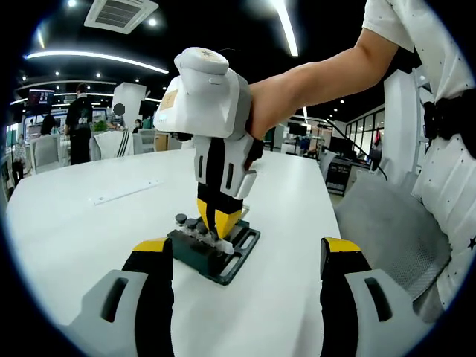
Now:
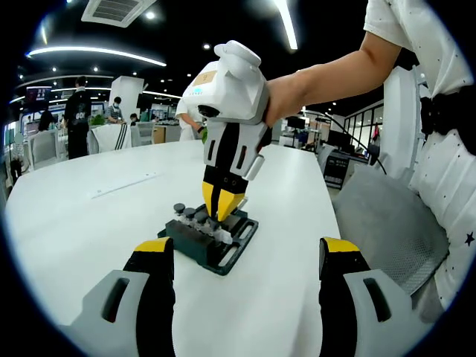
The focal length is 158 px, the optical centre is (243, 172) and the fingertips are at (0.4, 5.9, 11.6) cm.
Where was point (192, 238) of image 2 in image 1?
[194, 248]
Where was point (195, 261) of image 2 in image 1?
[197, 271]
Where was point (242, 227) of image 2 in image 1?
[243, 237]
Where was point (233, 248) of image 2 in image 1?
[234, 258]
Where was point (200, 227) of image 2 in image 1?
[202, 237]
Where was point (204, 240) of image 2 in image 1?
[206, 251]
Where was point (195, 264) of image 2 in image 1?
[197, 274]
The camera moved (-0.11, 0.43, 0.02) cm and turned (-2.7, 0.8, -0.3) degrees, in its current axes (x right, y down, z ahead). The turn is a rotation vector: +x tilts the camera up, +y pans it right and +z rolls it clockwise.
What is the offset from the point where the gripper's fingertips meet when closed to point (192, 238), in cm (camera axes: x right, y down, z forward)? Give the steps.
In image 1: (194, 248)
Lens distortion: too large to triangulate
Depth ≈ 19.1 cm
Right of the camera ≈ -6.9 cm
Down from the camera ≈ 8.8 cm
Offset = (right, down, depth) - fingertips = (-6.9, 8.8, 19.1) - (0.4, 5.9, 11.6) = (-7.3, 2.9, 7.5) cm
If I closed now, would that point be between the fingertips? no
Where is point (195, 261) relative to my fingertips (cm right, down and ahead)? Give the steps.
In image 1: (197, 271)
Lens distortion: too large to triangulate
Depth ≈ 19.9 cm
Right of the camera ≈ -7.0 cm
Down from the camera ≈ 13.1 cm
Offset = (right, down, depth) - fingertips = (-7.0, 13.1, 19.9) - (0.4, 5.9, 11.6) = (-7.4, 7.2, 8.3) cm
If I closed now, would that point be between the fingertips? no
